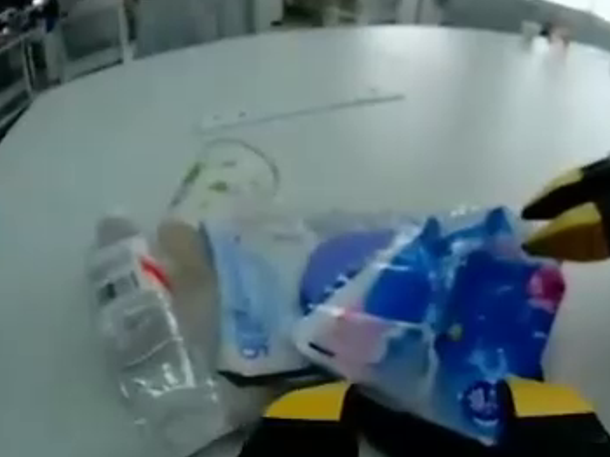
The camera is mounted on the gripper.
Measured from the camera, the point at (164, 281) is 7.8 inches away.
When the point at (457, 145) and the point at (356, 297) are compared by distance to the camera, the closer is the point at (356, 297).
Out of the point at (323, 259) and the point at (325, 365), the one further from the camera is the point at (323, 259).
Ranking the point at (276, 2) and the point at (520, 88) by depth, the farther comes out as the point at (276, 2).
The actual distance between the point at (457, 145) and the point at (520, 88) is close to 13.1 inches.
